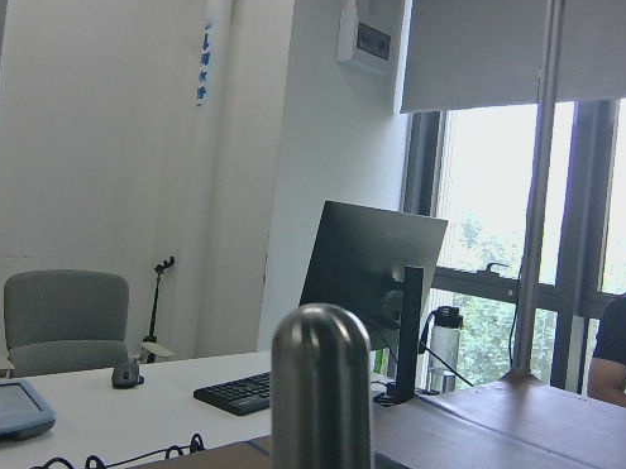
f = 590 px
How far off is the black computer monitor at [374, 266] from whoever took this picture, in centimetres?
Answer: 125.2 centimetres from the camera.
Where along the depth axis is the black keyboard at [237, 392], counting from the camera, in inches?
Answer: Roughly 51.3 inches from the viewpoint.
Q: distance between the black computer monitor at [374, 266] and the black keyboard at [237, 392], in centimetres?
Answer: Around 41.3 centimetres, point to point.
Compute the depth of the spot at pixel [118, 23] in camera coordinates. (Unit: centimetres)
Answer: Estimated at 263.8 centimetres.
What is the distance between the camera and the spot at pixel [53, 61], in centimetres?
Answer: I'd estimate 245.3 centimetres.
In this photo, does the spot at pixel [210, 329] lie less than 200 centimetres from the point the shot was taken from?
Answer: no
